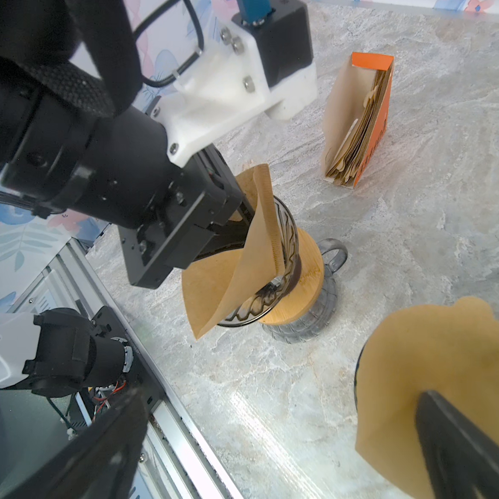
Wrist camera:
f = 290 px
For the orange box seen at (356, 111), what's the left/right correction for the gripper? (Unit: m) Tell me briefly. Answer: Looks like 0.11 m right.
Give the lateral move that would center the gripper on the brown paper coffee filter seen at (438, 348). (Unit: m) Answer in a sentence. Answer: My estimate is 0.09 m right.
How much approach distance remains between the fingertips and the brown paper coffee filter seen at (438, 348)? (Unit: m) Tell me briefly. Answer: Something like 0.06 m.
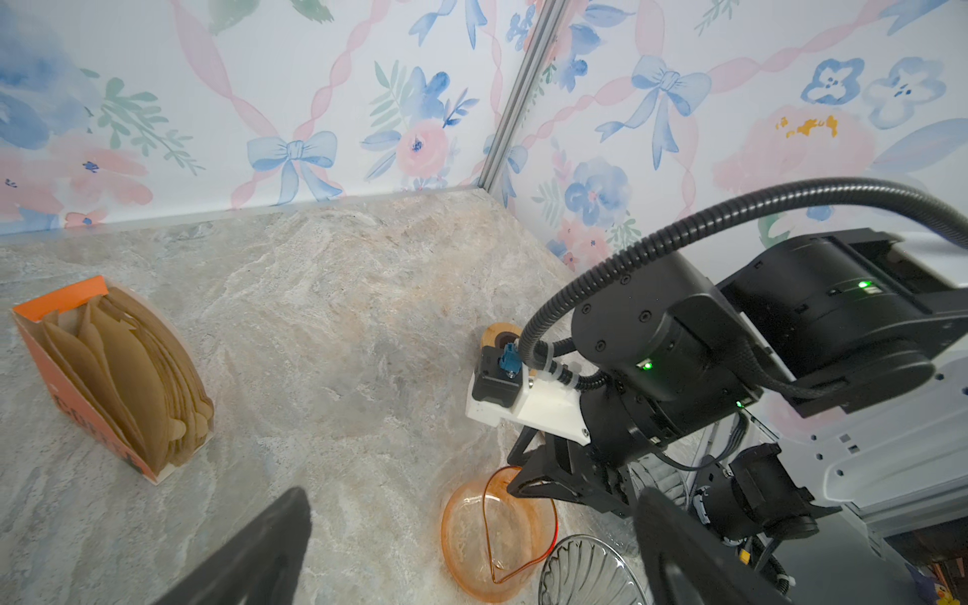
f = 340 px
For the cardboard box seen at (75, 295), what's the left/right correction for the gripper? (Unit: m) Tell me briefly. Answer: Looks like 0.30 m left.
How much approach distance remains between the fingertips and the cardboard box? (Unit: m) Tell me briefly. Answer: Something like 0.18 m.
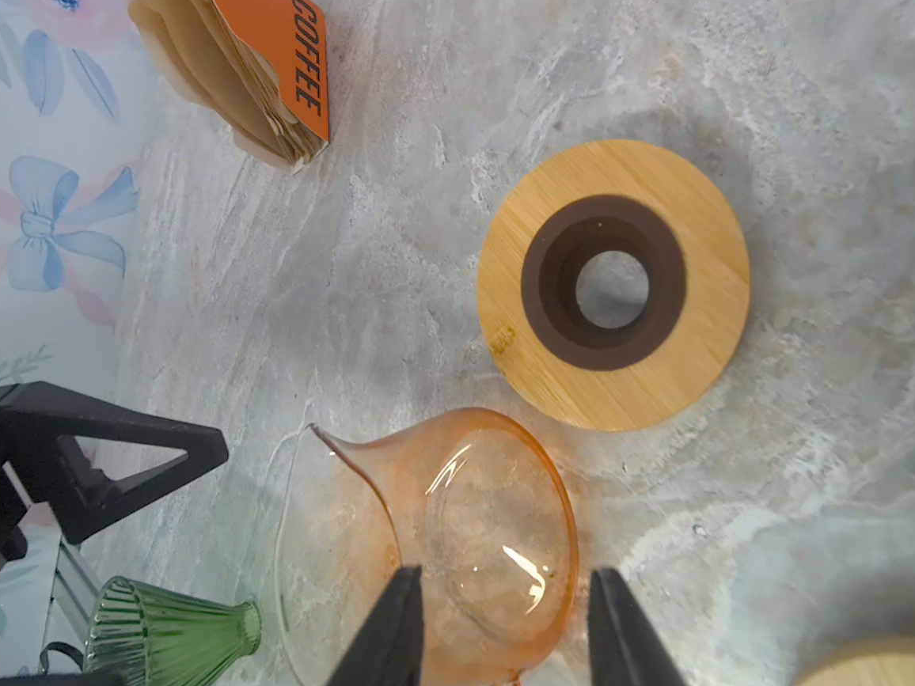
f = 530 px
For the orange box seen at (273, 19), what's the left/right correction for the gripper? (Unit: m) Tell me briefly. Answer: Looks like 0.15 m left.
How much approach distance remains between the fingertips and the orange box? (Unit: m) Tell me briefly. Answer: Something like 0.33 m.
